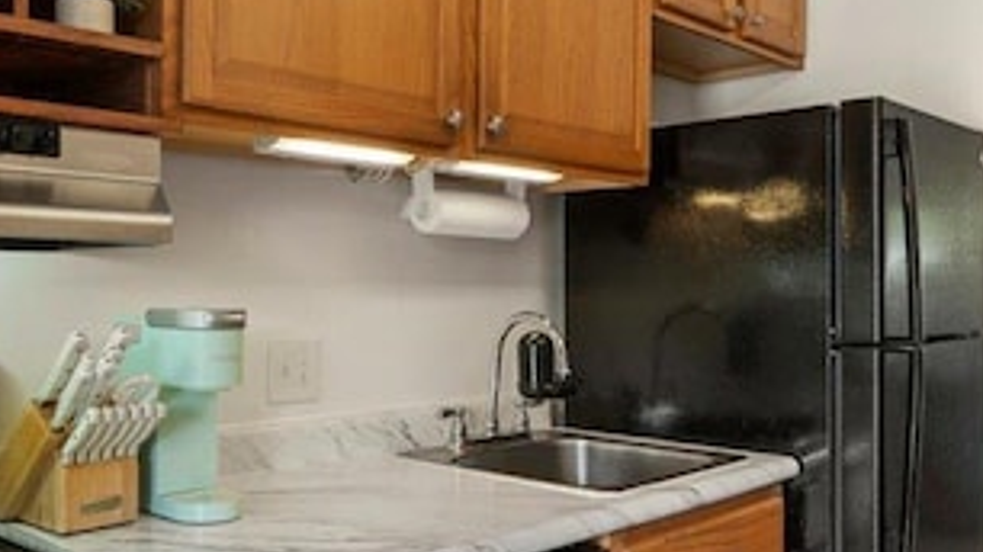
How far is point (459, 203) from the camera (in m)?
2.102
